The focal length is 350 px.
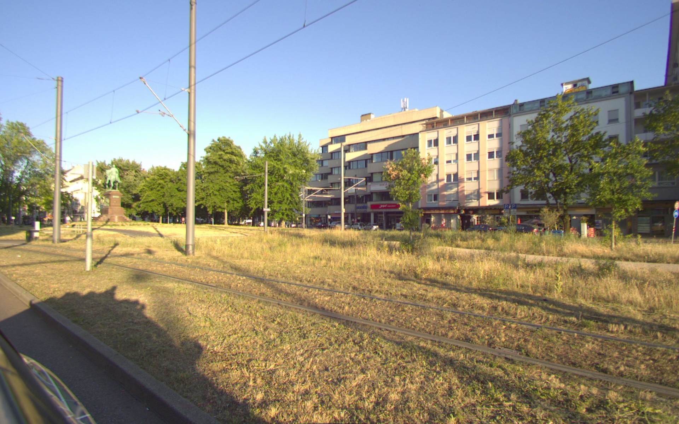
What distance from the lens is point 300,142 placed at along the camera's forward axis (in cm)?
6168

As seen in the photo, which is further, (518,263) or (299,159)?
(299,159)

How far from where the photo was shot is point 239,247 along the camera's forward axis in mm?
20092

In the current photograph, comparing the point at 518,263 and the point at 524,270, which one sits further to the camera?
the point at 518,263

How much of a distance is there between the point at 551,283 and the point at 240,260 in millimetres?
10684

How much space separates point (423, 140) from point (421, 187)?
45534mm

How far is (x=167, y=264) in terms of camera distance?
42.7ft

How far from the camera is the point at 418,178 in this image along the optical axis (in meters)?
16.1

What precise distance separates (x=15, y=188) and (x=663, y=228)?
11701cm

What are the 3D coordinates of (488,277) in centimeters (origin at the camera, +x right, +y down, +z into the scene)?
(411, 173, 938)

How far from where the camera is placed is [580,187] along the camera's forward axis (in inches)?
1361

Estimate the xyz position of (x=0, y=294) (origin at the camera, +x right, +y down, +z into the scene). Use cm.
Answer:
(-692, 170, 732)

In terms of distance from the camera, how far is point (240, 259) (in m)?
14.3

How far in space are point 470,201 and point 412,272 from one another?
46709mm

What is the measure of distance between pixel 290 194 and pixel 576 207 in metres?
40.7

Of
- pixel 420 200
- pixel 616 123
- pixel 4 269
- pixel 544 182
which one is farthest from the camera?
pixel 616 123

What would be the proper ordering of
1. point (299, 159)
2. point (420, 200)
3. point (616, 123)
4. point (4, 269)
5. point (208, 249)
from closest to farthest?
1. point (4, 269)
2. point (420, 200)
3. point (208, 249)
4. point (616, 123)
5. point (299, 159)

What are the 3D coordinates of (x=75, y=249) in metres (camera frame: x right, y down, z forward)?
(-14.73, 2.16, 20.10)

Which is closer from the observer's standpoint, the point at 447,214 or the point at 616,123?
the point at 616,123

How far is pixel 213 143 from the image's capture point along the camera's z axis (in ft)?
215

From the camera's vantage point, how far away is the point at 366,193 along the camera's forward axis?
7875 centimetres

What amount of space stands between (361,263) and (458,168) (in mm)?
46154

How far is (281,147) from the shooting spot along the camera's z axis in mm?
59034
